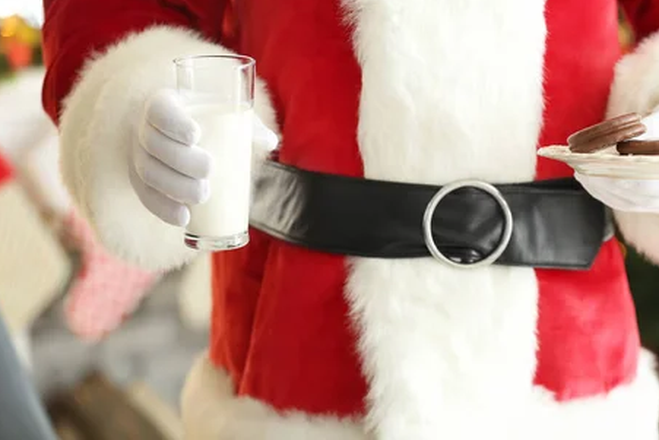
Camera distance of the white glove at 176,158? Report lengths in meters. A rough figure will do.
1.05

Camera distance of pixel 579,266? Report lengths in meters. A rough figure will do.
1.16

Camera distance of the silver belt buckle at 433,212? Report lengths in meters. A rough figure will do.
1.11

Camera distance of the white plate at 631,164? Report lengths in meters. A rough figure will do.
1.03

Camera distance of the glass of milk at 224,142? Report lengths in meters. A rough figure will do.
1.07

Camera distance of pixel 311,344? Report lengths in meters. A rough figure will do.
1.14

